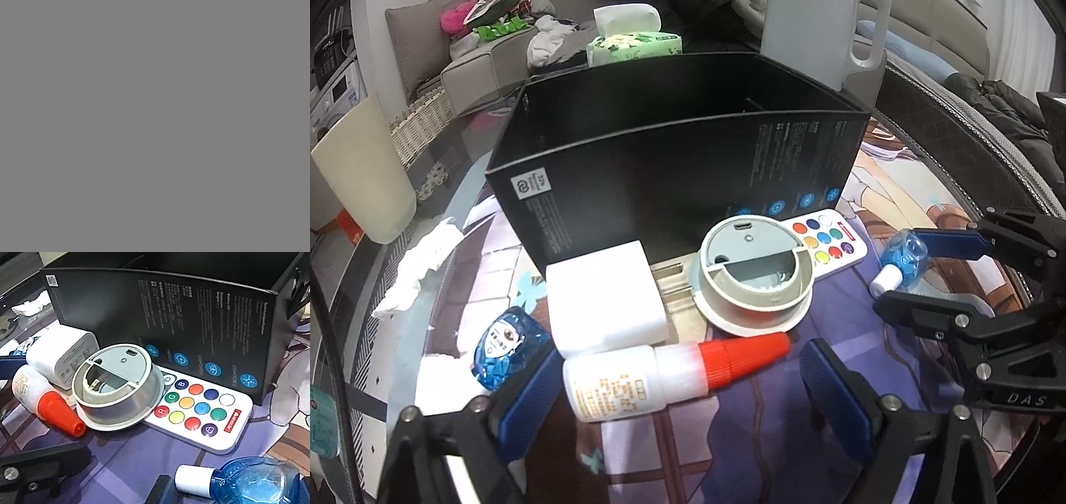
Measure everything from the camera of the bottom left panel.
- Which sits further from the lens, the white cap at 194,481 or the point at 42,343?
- the point at 42,343
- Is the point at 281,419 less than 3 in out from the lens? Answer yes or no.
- no
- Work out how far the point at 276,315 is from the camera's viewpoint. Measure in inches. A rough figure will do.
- 4 in
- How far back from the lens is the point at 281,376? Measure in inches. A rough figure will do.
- 6 in
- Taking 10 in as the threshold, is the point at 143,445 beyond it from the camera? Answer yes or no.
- no
